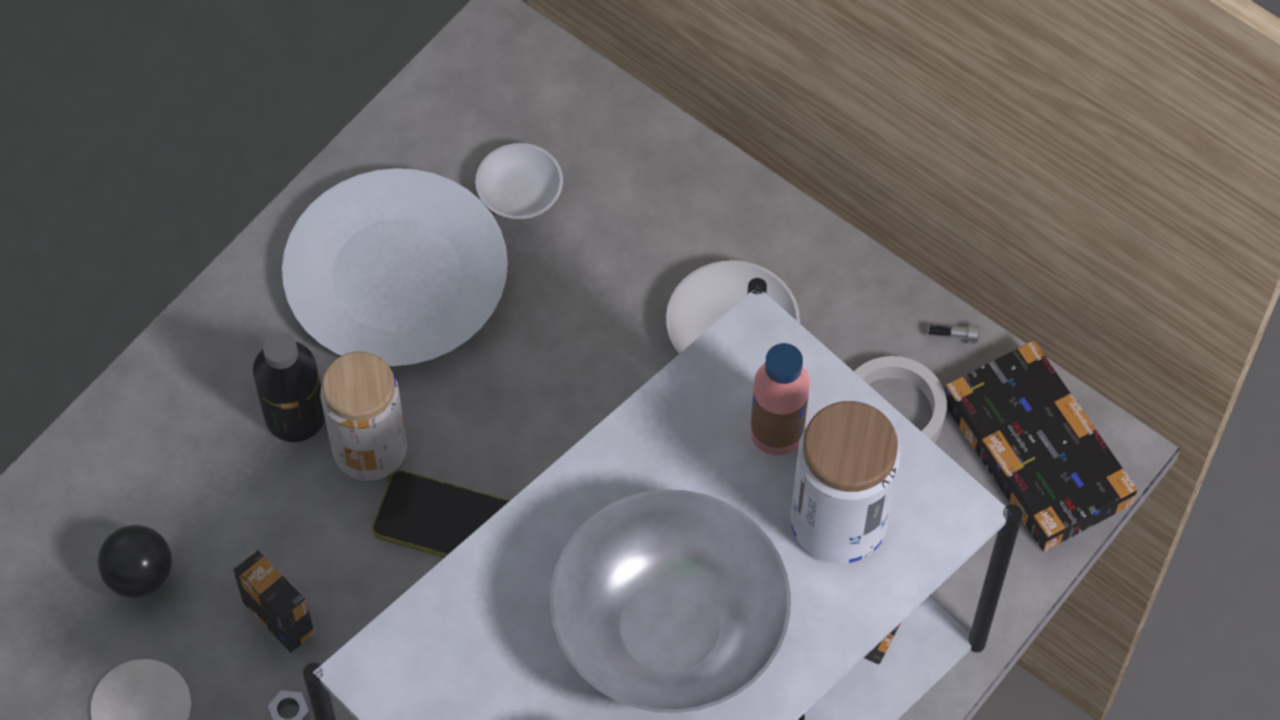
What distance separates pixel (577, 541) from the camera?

7.8 feet

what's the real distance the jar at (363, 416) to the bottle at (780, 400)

1.5 feet

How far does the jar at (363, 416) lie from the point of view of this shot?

8.7 feet

